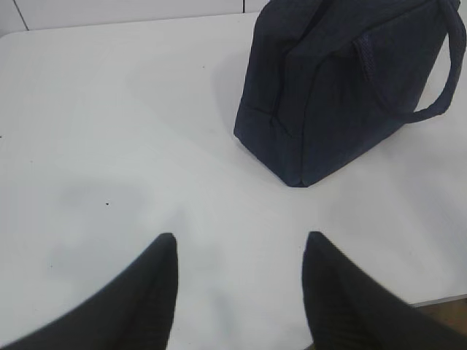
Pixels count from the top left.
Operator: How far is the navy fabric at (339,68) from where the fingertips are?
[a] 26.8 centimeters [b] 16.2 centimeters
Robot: a
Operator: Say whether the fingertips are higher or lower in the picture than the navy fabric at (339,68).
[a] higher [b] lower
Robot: b
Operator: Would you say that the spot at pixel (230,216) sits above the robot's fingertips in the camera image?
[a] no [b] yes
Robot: b
